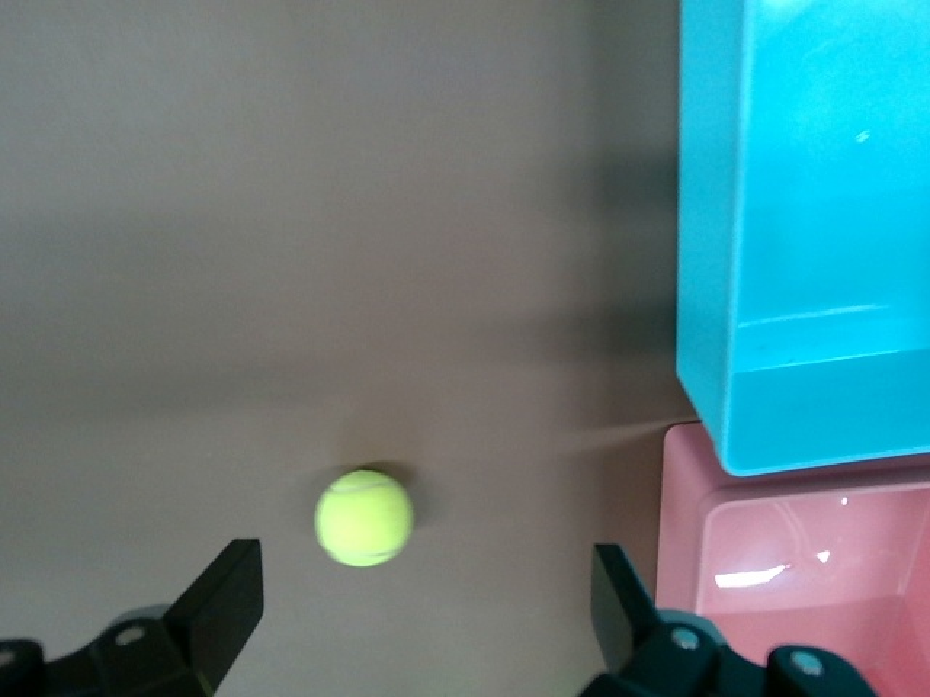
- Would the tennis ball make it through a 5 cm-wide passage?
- no
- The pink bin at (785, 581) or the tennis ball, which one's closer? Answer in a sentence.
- The tennis ball sits closer.
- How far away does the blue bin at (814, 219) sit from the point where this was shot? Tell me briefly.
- 36.3 cm.
